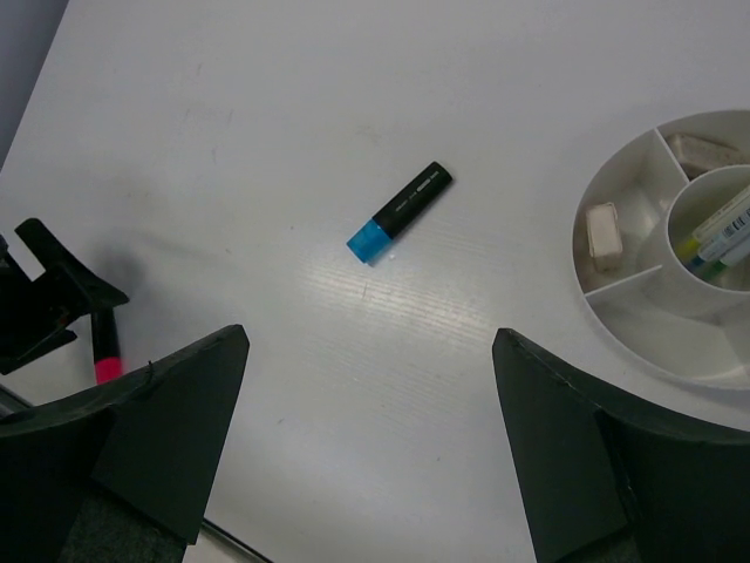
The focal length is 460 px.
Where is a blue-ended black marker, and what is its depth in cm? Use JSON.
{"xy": [413, 199], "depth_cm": 38.8}
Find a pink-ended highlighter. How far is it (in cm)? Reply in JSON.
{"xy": [108, 363], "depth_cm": 48.0}
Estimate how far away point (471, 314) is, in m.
0.365
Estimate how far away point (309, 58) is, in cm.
47.4
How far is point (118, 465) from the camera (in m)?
0.080
